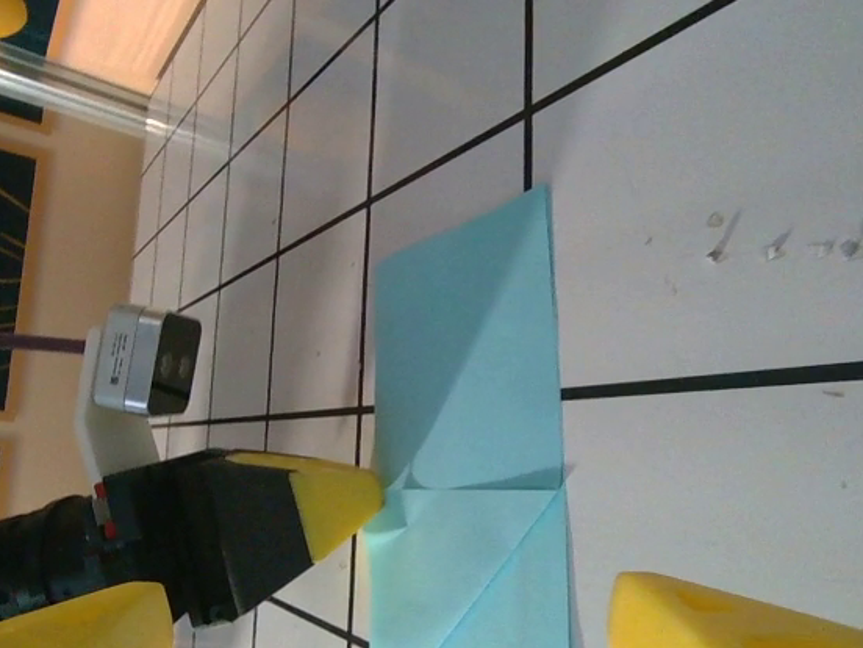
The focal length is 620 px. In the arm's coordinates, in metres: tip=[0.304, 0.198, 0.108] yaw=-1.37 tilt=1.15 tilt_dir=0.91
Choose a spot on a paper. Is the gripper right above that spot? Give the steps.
Paper: at (468, 539)
Where the gripper would land: (722, 590)
Offset right in the image ≈ -0.086 m
Offset up in the image ≈ 0.017 m
Image right, in the arm's axes = (cos(yaw), sin(yaw)) = (cos(-1.37), sin(-1.37)) = (0.199, -0.980)
Image up, in the arm's axes = (-sin(yaw), cos(yaw)) = (0.980, 0.199)
Move = offset right × image right + offset up × image up = -0.086 × (0.199, -0.980) + 0.017 × (0.980, 0.199) = (0.000, 0.088) m
Goal = tip + move = (0.304, 0.198) + (0.000, 0.088) = (0.304, 0.286) m
Distance to move = √(0.000² + 0.088²) = 0.088 m
Lined up (within 0.02 m)? 0.088 ≥ 0.02, so no
